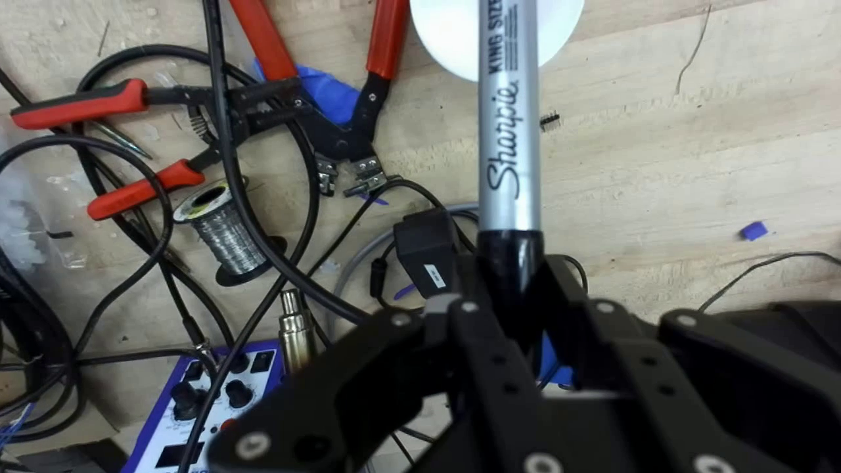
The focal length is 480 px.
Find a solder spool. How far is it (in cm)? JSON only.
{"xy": [205, 211], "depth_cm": 29.6}
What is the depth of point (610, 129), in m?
0.319
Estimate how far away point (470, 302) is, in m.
0.128
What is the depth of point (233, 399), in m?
0.365
